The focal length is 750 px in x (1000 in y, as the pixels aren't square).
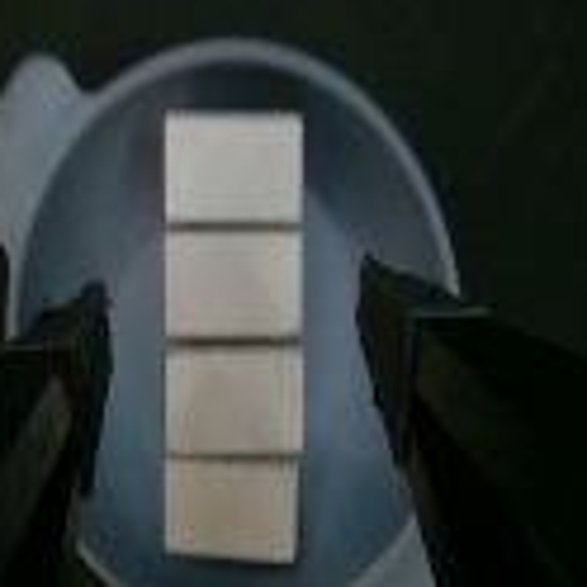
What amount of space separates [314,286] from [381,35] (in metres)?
0.06

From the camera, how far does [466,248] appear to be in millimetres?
232

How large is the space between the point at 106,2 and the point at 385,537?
14.1 cm

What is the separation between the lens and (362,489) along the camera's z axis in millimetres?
218

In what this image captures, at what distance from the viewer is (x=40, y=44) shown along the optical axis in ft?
0.72

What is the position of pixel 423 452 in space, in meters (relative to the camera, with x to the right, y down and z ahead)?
(0.021, 0.019, 0.127)

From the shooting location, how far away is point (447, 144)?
0.23 meters

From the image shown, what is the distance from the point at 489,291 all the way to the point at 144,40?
119 millimetres

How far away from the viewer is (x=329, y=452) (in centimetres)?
22.5

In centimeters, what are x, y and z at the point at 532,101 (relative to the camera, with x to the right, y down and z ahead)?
(7.0, -4.3, 22.8)

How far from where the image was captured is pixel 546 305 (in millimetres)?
236

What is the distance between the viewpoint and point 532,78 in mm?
227

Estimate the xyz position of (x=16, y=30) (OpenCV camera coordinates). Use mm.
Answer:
(-85, -61, 217)

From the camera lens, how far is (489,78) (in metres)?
0.23

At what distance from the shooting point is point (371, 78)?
0.22 metres
